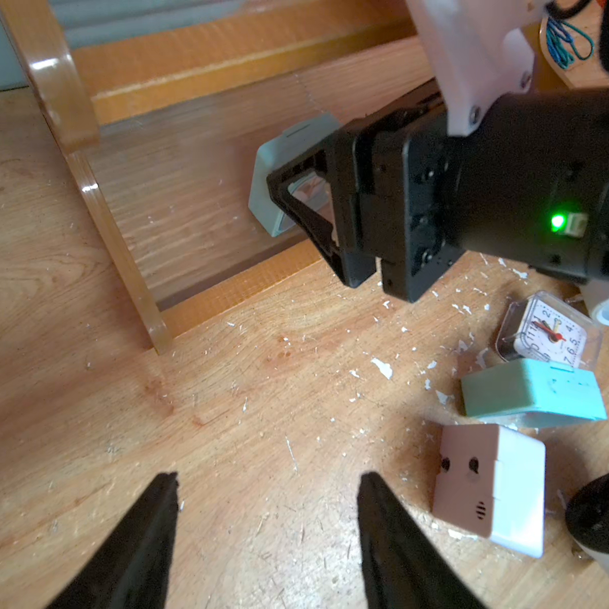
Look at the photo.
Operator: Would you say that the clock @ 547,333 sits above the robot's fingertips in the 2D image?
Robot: yes
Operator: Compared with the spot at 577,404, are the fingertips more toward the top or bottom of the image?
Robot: bottom
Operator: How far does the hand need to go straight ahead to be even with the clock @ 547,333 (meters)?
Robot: 0.175 meters
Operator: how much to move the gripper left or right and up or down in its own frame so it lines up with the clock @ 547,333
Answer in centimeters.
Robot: 23.4 centimeters to the right / 6.5 centimeters down
